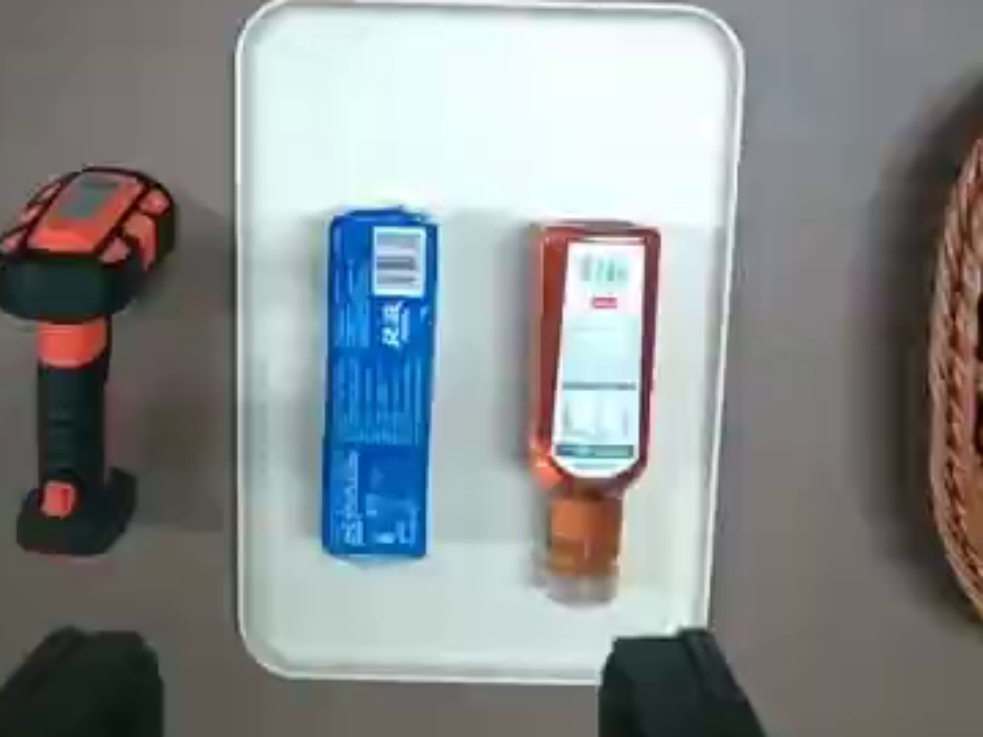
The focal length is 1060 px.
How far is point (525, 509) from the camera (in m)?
0.598
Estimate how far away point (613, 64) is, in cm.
55.9
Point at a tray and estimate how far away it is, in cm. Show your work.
Pixel: (501, 116)
Opposite edges: (473, 681), (491, 4)
Span in pixels = √((491 - 473)² + (681 - 4)²) = 677 px
Physical span ≈ 38.1 cm
Depth = focal length × physical span / span in pixels = 1060 × 38.1 / 677 = 59.7 cm
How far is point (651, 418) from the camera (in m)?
0.589
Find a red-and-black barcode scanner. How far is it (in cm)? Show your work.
Pixel: (75, 260)
Opposite edges: (37, 549), (96, 166)
Span in pixels = √((96 - 37)² + (549 - 166)²) = 388 px
Physical span ≈ 19.8 cm
Depth = focal length × physical span / span in pixels = 1060 × 19.8 / 388 = 54.1 cm
